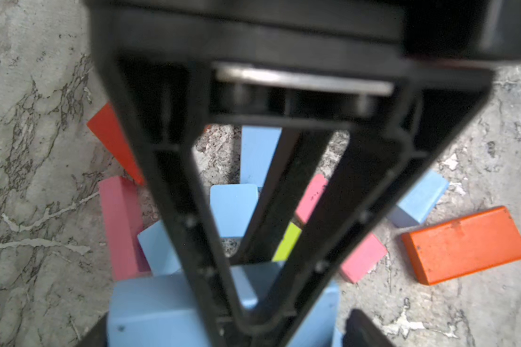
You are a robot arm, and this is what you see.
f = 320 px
**Question:** Determine whether the gripper is lined up with the red block near (122, 215) to a tolerance of 4 cm. Write 1 for yes and 0 for no.
**Answer:** 0

**Question:** my fingertips and the blue cube near (257, 156): how far apart? Round it.
**Answer:** 12 cm

**Question:** Could you tell me how far to the left or right the small blue block near (417, 203) is from the fingers? Round it.
**Answer:** Right: 11 cm

**Question:** By how much should the gripper move forward to bring its tips level with the small blue block near (417, 203)? Round it.
**Answer:** 8 cm

**Question:** From the tips of the fingers, how far forward along the approach axis is the red block near (122, 215)? Round it.
**Answer:** 9 cm

